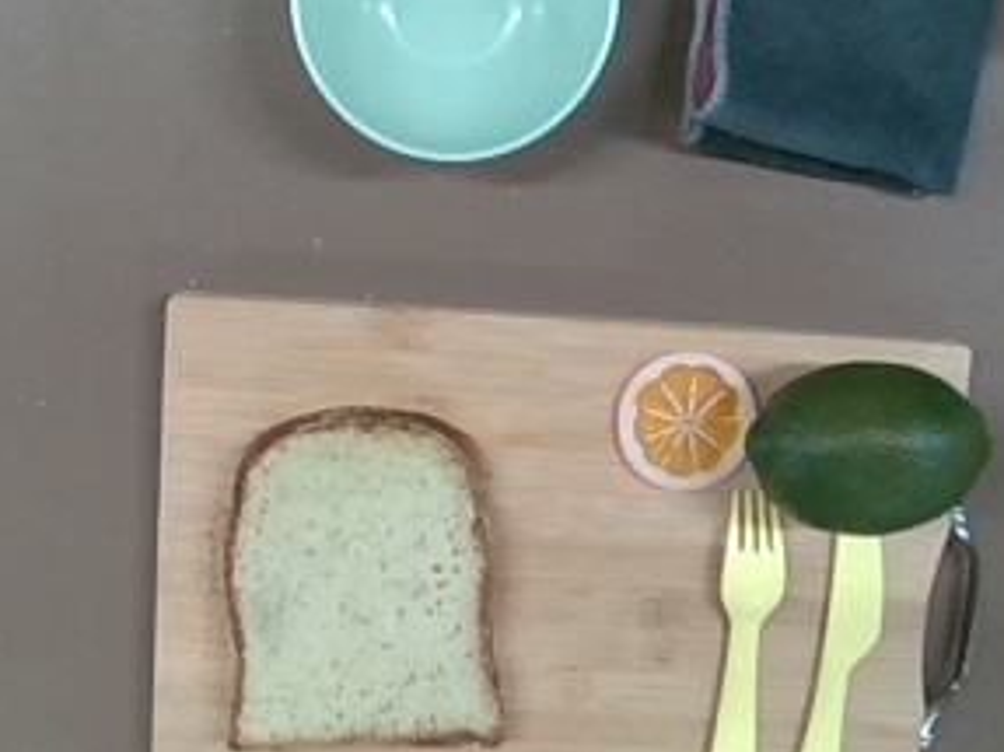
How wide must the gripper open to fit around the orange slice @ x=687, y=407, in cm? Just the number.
5.4
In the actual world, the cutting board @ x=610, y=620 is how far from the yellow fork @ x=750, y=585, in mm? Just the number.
60
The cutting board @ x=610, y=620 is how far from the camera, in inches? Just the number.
22.4
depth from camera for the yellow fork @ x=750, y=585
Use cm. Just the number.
55.6
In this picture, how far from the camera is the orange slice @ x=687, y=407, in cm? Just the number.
55.0
